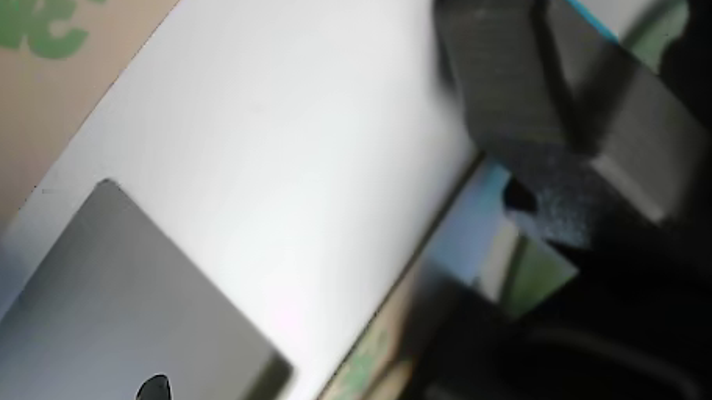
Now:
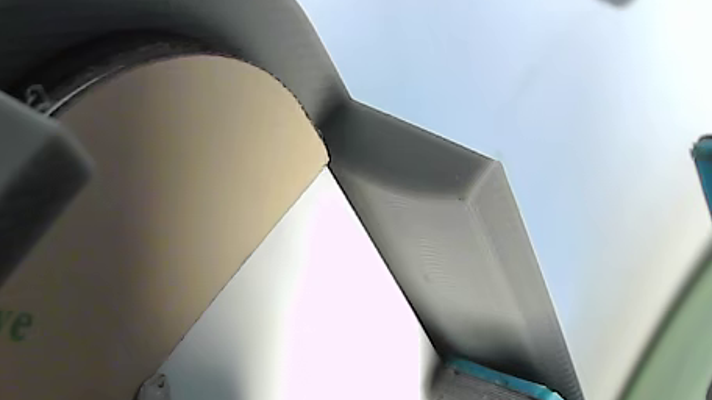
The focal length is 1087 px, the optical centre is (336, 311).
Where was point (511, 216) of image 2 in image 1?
out of view
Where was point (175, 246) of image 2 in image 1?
out of view
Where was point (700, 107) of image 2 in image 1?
out of view
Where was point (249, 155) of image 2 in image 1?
out of view
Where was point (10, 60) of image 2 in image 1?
out of view
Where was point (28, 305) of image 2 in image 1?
out of view
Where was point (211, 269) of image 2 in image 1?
out of view
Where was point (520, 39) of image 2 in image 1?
out of view
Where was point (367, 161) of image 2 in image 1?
out of view
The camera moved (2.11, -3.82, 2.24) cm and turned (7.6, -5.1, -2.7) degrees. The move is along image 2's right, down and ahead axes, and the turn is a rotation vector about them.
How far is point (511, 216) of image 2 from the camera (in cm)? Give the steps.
Same point in image 1: out of view, so can't triangulate
Depth by eye: about 11.9 cm
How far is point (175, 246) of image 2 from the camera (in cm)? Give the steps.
Same point in image 1: out of view, so can't triangulate
Depth by eye: about 10.5 cm
